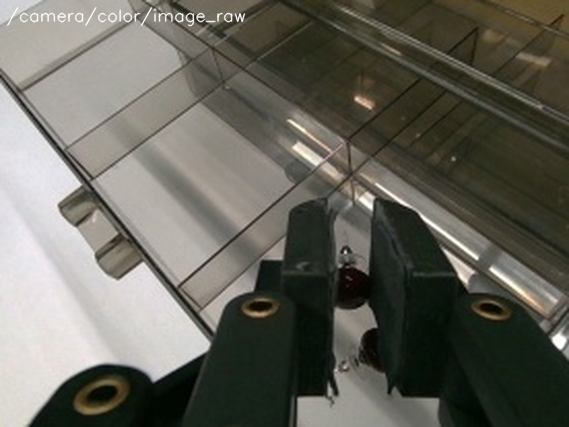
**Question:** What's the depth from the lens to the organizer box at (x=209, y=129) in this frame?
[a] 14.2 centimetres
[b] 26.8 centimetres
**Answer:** b

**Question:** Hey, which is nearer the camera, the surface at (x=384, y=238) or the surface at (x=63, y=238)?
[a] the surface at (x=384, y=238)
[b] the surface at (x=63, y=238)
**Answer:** a

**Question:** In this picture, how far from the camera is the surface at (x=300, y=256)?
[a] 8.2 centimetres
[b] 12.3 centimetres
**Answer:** a

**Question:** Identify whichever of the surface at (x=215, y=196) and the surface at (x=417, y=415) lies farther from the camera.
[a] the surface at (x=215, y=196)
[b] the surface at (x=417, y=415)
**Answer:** a

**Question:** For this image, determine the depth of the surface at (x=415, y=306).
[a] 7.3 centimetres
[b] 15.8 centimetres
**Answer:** a

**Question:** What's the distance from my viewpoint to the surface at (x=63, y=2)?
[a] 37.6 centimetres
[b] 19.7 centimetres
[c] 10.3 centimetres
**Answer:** b

